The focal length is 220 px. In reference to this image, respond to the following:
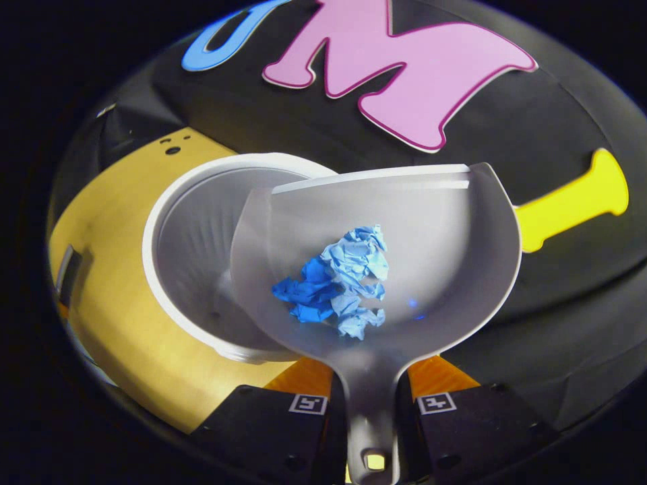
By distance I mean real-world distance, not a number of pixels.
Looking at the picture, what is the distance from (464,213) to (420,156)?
213mm

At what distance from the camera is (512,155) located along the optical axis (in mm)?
204

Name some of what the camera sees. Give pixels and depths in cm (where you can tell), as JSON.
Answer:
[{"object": "garbage bin", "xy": [193, 242]}, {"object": "dustpan", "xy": [445, 269], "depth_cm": 14.0}]

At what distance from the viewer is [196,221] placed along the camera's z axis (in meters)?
0.211

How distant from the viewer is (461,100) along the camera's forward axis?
0.619 ft

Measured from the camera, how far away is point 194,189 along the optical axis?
0.183 meters

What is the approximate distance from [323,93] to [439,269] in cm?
34.9

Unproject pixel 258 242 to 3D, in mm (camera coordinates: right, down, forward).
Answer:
(-56, -1, 180)

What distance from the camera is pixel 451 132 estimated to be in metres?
0.238

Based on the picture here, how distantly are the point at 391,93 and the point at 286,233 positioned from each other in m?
0.271

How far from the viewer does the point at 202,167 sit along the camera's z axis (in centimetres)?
17.2

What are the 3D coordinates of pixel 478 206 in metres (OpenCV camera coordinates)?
(0.120, -0.034, 0.135)

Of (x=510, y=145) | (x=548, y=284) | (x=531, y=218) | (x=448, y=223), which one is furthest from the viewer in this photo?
(x=548, y=284)

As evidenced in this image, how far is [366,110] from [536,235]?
44.5 cm

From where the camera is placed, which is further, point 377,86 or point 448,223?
point 377,86

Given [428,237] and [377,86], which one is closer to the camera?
[428,237]

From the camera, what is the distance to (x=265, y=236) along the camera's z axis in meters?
0.188

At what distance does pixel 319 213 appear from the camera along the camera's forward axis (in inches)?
7.12
